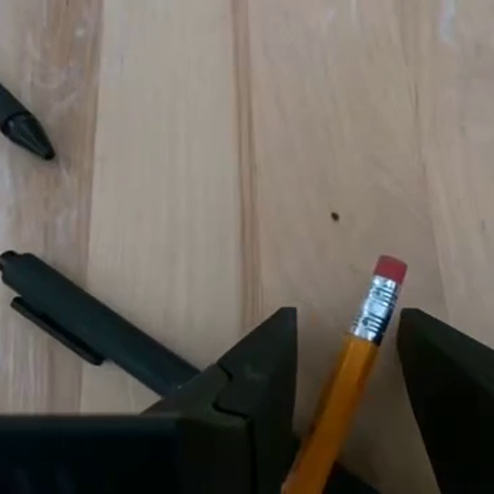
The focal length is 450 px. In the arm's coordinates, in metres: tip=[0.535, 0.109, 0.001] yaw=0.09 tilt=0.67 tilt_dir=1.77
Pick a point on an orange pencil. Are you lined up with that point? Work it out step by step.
Orange pencil: at (354, 349)
Going straight down, the gripper lands at: (348, 323)
Gap right in the image ≈ 0.000 m
Gap up in the image ≈ -0.007 m
Image right, in the arm's axes = (cos(yaw), sin(yaw)) = (cos(0.09), sin(0.09)) = (0.996, 0.090)
Image up, in the arm's axes = (-sin(yaw), cos(yaw)) = (-0.090, 0.996)
Move = gap right × image right + gap up × image up = 0.000 × (0.996, 0.090) + (-0.007) × (-0.090, 0.996) = (0.001, -0.007) m
Goal = tip + move = (0.535, 0.109) + (0.001, -0.007) = (0.536, 0.102) m
Distance to move = √(0.001² + (-0.007)²) = 0.007 m
Lined up (within 0.02 m)? 0.007 < 0.02, so yes
